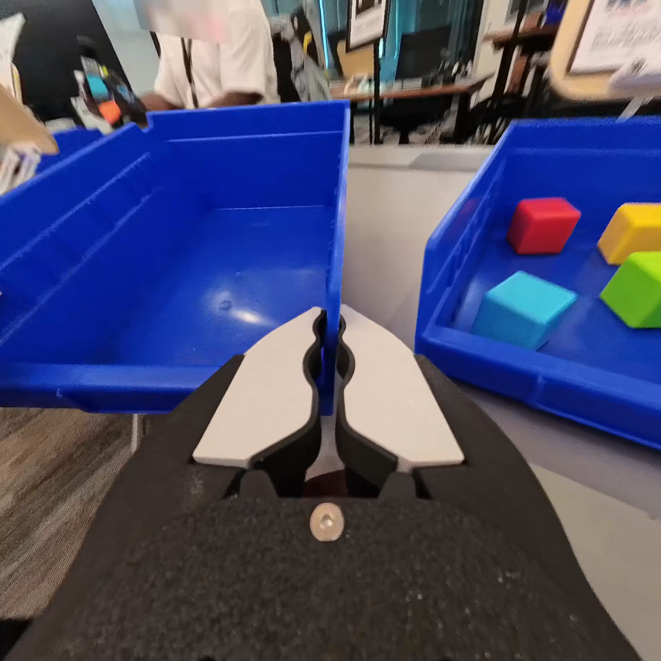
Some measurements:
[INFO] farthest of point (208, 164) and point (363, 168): point (363, 168)
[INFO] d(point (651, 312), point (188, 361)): 334mm
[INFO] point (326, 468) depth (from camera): 166mm
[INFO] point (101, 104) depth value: 880mm
